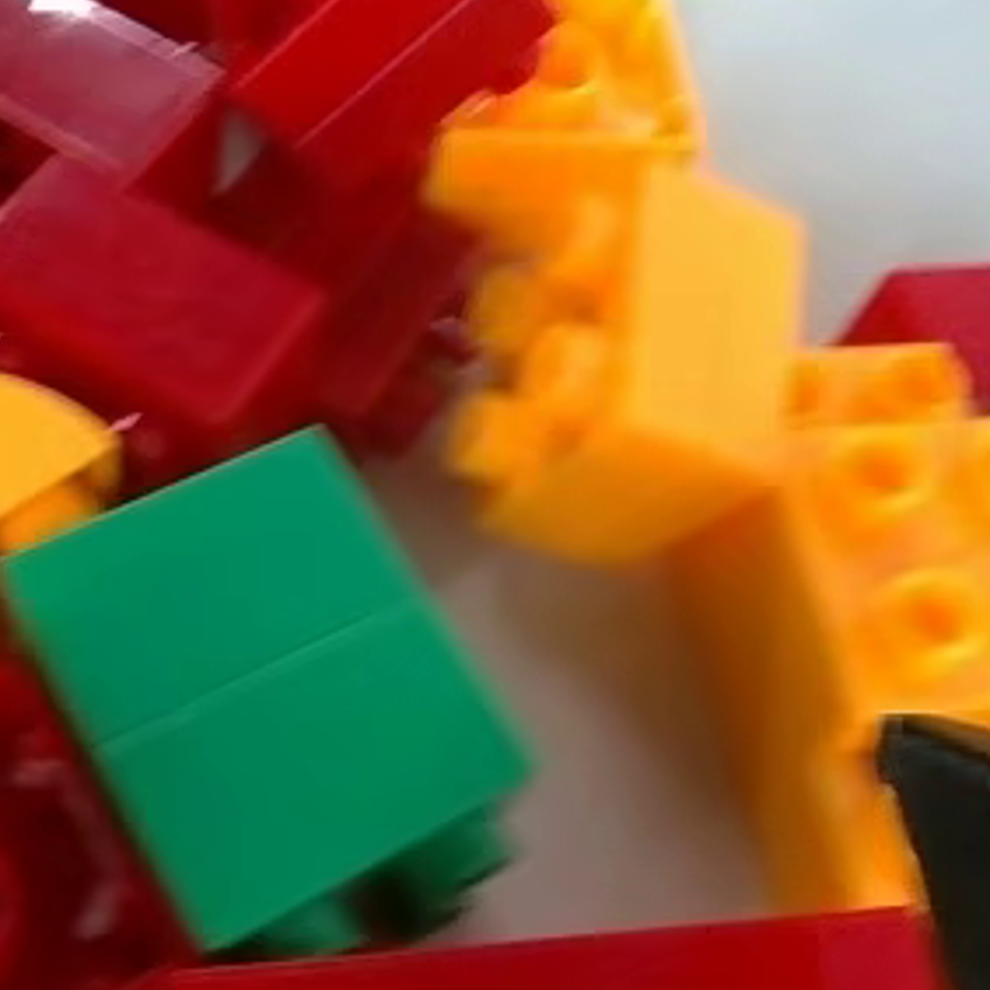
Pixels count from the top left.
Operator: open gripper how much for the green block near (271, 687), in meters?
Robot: 0.031 meters.
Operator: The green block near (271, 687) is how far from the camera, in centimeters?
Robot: 11.3 centimeters.
